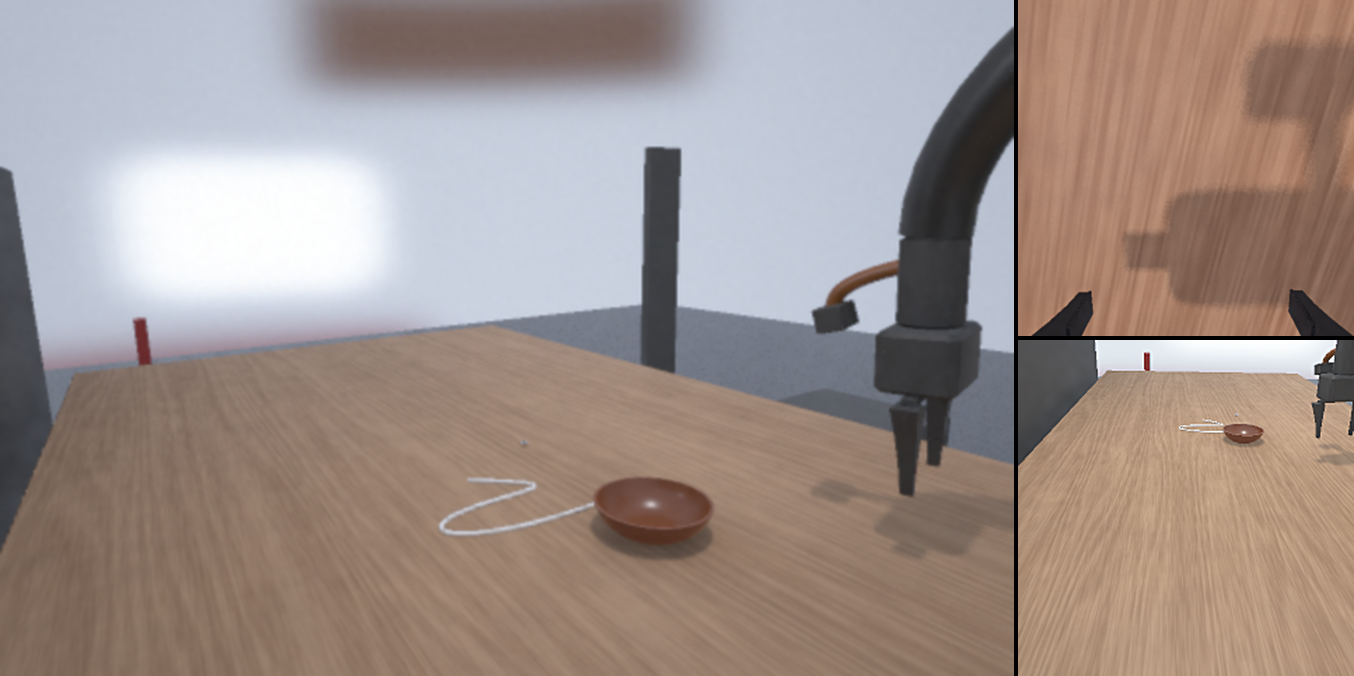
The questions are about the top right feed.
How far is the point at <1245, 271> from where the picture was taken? Approximately 0.191m.
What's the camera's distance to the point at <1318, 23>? 0.171m.
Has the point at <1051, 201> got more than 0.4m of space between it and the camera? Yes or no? no
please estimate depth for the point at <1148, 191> Close to 0.183m.
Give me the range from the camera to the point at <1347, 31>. About 0.171m.
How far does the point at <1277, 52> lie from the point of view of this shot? It's 0.173m away.
